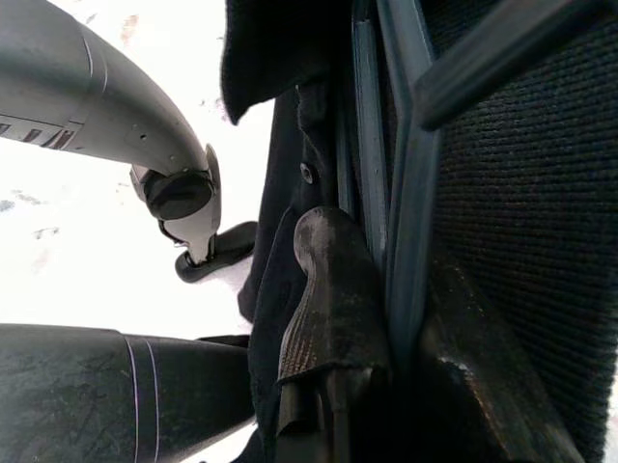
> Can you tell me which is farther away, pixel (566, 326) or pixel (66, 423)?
pixel (66, 423)
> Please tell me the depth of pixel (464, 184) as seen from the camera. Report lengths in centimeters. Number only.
8.3
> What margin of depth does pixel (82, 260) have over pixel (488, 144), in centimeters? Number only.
69.0
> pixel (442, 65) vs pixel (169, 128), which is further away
pixel (169, 128)
